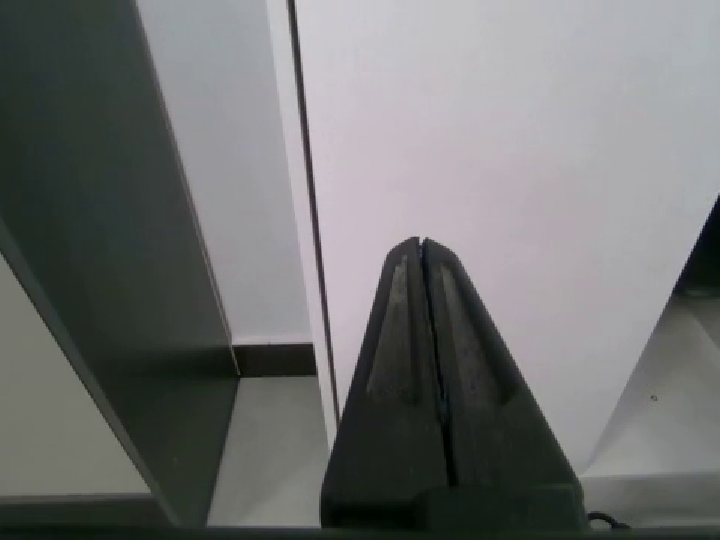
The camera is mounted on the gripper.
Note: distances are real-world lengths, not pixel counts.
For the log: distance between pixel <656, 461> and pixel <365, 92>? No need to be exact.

19 inches

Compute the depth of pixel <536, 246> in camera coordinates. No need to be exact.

12 inches

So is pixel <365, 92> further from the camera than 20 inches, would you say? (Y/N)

N

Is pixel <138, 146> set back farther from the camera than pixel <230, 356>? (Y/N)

N

